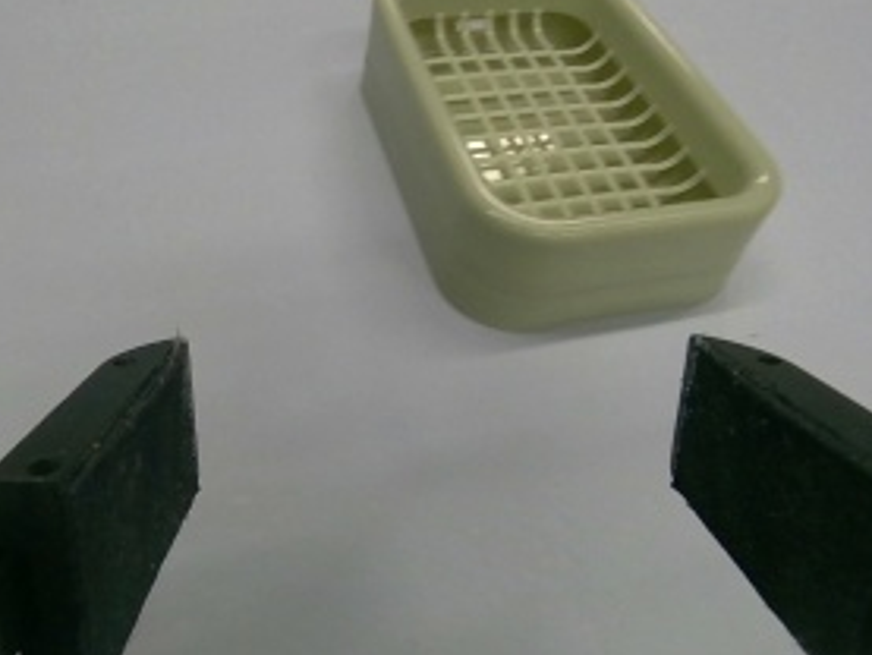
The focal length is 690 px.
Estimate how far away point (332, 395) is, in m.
0.16
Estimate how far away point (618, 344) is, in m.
0.18
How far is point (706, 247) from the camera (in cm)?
16.7
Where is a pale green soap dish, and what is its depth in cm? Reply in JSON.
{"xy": [583, 174], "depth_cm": 18.9}
